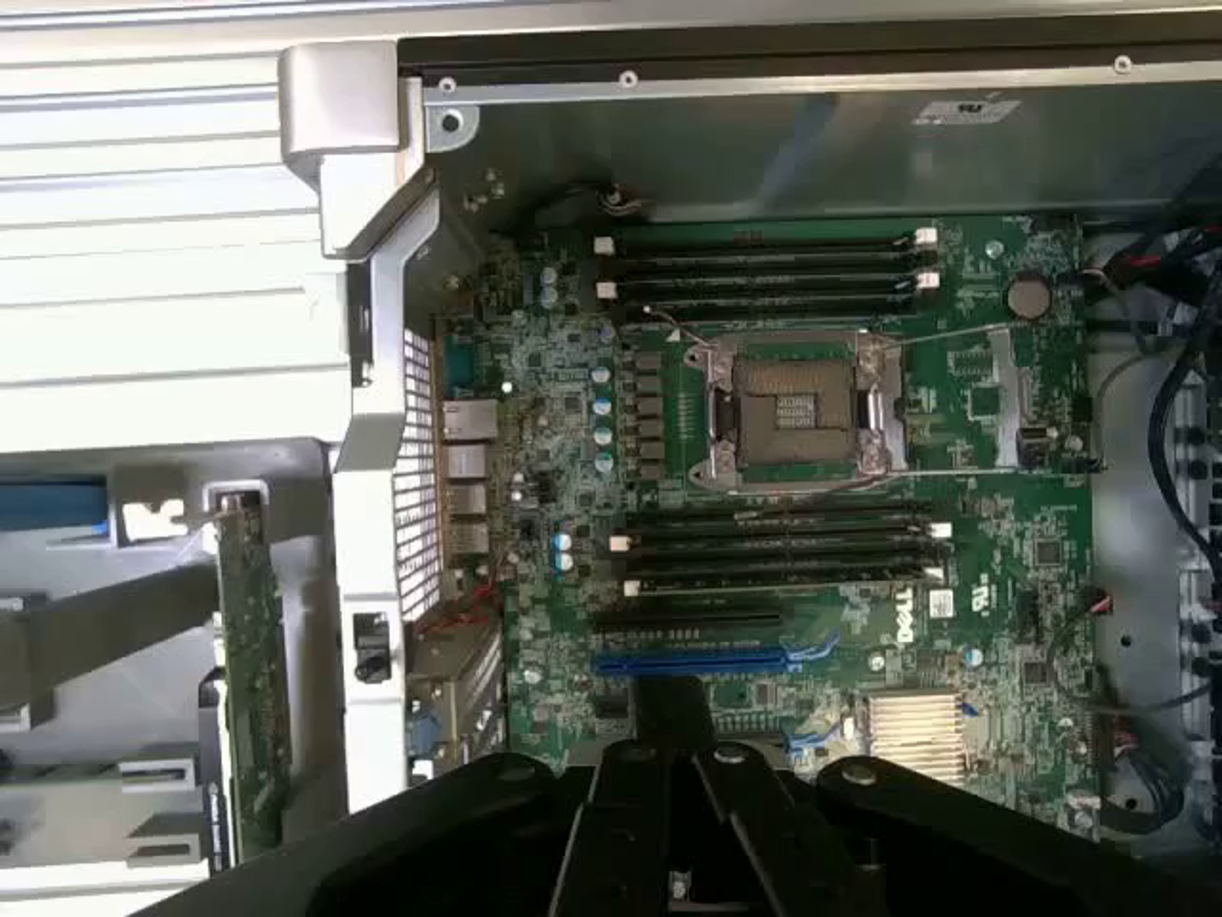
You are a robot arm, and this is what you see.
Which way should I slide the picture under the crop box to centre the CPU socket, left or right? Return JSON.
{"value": "left"}

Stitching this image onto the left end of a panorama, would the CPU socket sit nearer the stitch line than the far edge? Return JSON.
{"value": "yes"}

